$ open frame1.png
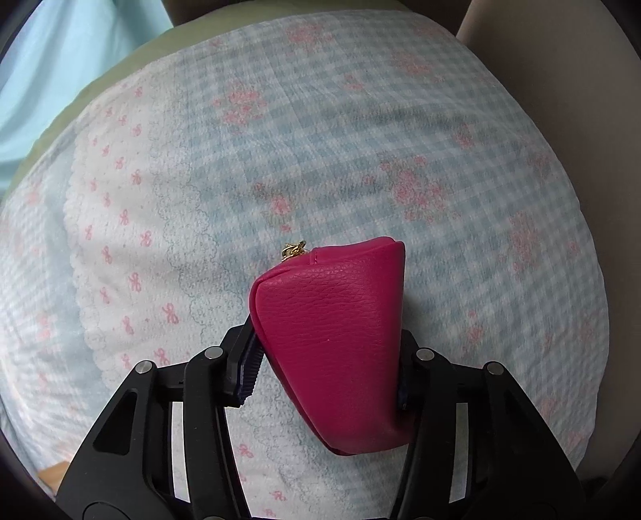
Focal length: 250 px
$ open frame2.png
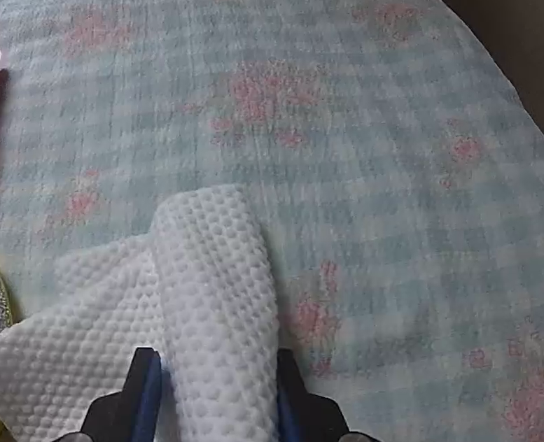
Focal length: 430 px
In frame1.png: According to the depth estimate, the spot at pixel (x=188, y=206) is 16.1 centimeters from the camera.
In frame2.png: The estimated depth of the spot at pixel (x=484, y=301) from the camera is 14.2 centimeters.
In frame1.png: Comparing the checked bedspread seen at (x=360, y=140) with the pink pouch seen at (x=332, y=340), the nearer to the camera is the pink pouch.
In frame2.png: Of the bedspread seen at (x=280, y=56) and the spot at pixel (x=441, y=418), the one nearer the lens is the spot at pixel (x=441, y=418).
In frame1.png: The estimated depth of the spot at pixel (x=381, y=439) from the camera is 7.3 centimeters.
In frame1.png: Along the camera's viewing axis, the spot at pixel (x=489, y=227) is 16.1 centimeters out.
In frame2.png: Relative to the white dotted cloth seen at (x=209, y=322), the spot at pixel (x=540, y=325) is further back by 2.6 centimeters.
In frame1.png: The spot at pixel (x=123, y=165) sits 16.6 centimeters from the camera.
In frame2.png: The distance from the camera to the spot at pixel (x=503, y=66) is 40.6 centimeters.
